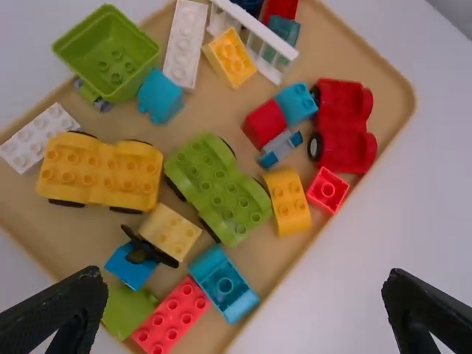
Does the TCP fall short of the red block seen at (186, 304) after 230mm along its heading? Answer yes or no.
No
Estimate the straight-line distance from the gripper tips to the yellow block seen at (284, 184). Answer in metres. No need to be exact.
0.18m
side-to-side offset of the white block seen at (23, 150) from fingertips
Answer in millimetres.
Left by 189mm
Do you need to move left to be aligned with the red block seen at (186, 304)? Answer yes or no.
Yes
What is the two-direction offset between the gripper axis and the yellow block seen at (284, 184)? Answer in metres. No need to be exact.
Right by 0.04m, down by 0.05m
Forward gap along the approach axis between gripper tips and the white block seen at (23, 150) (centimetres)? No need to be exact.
16cm
